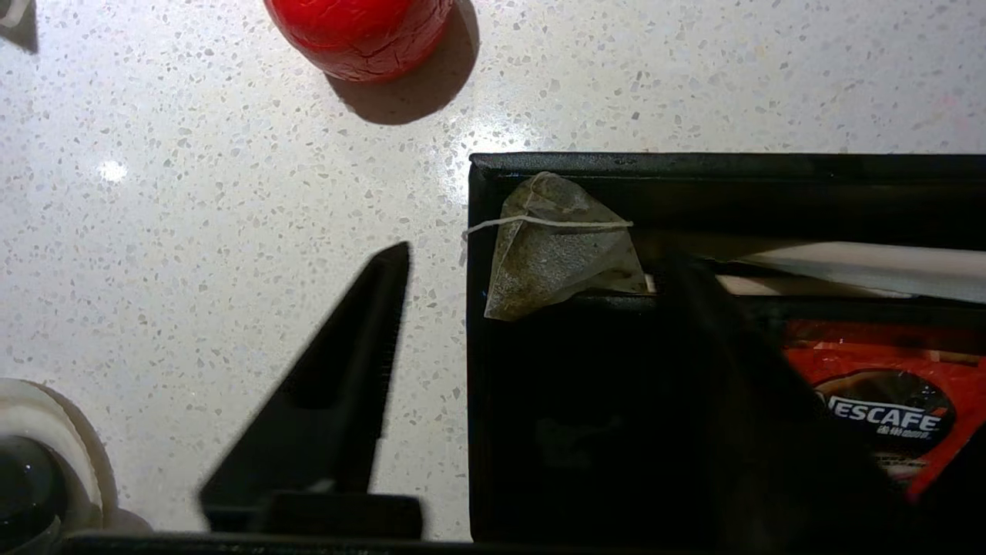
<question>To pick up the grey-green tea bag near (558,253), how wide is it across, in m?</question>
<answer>0.036 metres</answer>
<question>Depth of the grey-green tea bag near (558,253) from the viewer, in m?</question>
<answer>0.127 metres</answer>
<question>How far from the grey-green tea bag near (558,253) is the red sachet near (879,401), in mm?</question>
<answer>116 millimetres</answer>
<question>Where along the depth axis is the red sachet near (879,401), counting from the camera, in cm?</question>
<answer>15.4 centimetres</answer>
